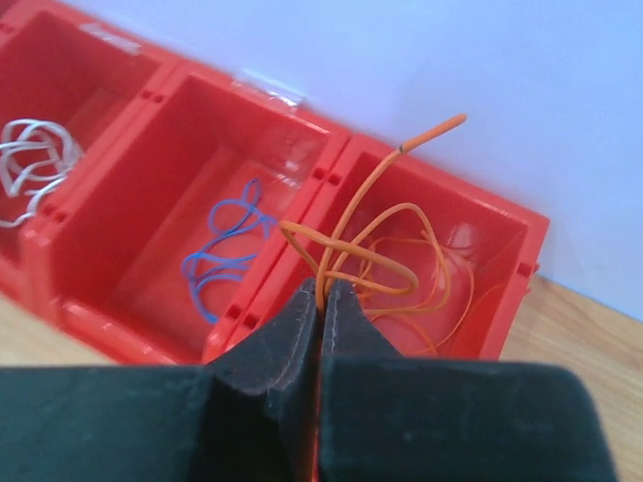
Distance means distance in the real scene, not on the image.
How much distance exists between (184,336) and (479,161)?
210 millimetres

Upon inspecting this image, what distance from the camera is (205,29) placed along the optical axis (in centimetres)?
25.1

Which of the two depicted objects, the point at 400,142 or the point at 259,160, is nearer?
the point at 400,142

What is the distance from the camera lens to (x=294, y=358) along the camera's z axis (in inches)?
3.31

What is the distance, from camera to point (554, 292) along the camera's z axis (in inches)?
11.48

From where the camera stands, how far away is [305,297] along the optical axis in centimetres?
12.1

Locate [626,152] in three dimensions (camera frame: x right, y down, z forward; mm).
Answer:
(129, -38, 176)

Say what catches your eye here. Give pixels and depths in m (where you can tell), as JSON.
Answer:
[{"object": "thin orange cable", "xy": [434, 132]}, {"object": "white cable", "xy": [27, 130]}, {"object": "blue cable", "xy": [217, 259]}, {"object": "red bins", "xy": [509, 226], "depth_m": 0.232}]

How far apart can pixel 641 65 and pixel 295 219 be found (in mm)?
159

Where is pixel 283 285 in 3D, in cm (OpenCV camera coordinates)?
(-1.8, 2.2, 21.6)

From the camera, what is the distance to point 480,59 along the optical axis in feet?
0.571

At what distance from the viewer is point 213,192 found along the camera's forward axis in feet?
1.049

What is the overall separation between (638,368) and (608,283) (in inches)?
2.51

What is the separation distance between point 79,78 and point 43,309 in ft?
0.600

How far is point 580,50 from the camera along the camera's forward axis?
0.492ft

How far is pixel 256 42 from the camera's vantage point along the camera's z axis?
23.8cm

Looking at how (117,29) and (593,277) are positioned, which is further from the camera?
(117,29)

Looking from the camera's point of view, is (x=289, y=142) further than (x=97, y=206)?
Yes
